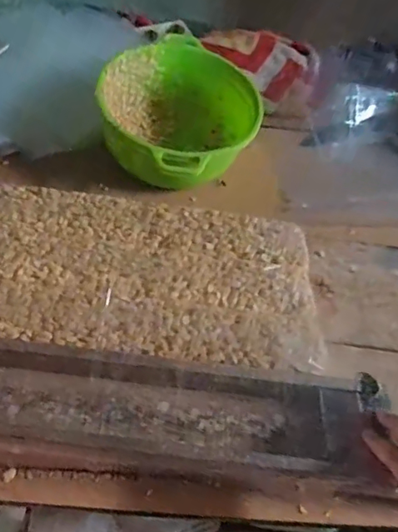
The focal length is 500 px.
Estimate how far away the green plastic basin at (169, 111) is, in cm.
66.7
